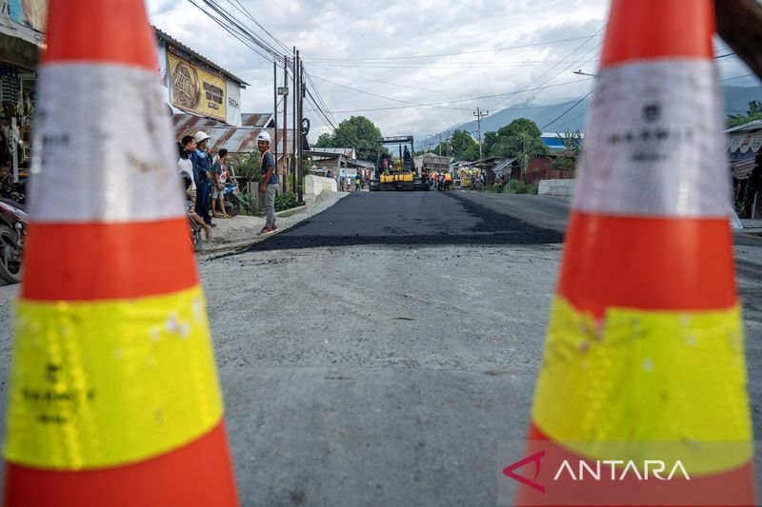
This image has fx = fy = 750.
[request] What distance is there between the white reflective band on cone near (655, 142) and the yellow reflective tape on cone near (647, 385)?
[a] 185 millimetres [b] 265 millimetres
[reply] b
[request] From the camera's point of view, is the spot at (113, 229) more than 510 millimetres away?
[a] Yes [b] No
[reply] a
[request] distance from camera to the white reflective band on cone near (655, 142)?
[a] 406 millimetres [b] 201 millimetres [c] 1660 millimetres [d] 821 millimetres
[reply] d
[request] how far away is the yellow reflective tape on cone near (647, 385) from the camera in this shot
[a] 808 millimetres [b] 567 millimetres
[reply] a
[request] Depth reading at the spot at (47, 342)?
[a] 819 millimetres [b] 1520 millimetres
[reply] a
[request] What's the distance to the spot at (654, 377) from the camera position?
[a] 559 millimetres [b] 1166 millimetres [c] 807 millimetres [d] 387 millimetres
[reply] c
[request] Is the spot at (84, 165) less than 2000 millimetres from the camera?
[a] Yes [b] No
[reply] a
